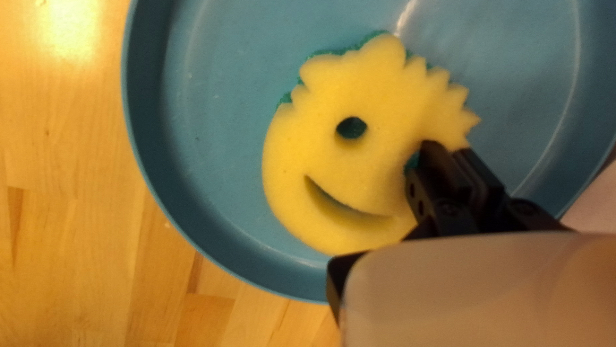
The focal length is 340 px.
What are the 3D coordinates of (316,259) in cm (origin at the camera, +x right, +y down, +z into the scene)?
(0.8, 5.8, 22.8)

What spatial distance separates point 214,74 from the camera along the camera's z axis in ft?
0.548

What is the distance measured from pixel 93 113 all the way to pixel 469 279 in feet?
0.596

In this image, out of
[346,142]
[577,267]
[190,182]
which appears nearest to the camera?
[577,267]

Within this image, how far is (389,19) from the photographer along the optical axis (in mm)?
164

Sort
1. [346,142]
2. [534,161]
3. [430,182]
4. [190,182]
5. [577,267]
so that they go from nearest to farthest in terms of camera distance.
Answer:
1. [577,267]
2. [430,182]
3. [346,142]
4. [190,182]
5. [534,161]

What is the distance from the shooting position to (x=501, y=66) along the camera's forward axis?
0.592ft

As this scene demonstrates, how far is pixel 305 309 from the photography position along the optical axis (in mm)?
260

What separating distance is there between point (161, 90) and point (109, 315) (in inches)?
6.84

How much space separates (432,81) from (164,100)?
0.125m

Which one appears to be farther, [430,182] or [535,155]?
[535,155]

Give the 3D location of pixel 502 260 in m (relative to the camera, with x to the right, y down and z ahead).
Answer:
(0.042, 0.019, 0.073)

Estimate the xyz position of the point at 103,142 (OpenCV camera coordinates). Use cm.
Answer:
(-10.6, -1.6, 18.0)

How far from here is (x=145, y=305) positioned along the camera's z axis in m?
0.239

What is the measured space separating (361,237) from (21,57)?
0.181 meters

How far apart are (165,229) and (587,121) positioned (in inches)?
10.03

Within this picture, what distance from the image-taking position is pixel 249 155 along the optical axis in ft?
0.622

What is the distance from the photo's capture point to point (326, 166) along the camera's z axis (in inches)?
6.11

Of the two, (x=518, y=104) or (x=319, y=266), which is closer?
(x=518, y=104)

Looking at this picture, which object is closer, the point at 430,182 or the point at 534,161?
the point at 430,182

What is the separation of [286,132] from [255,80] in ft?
0.127

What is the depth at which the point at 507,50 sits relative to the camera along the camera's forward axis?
176 mm

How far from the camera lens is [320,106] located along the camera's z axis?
0.145 metres
